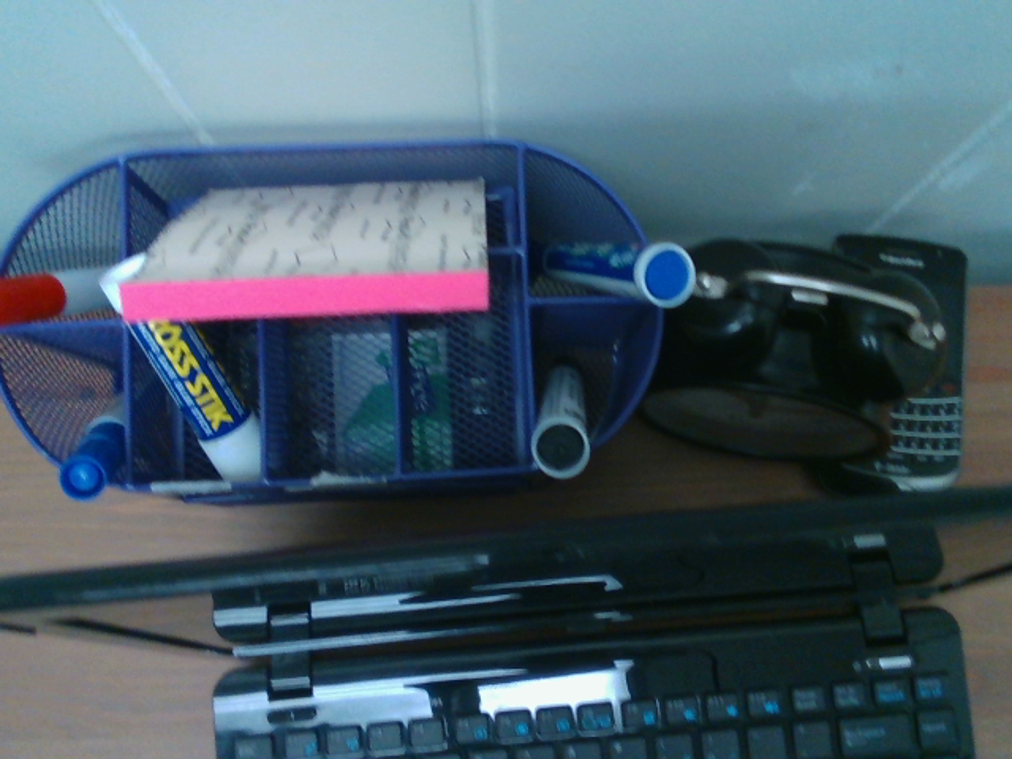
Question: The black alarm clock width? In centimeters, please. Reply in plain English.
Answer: That'd be about 8.4 centimeters.

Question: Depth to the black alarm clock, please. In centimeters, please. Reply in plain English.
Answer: It's 31.2 centimeters away.

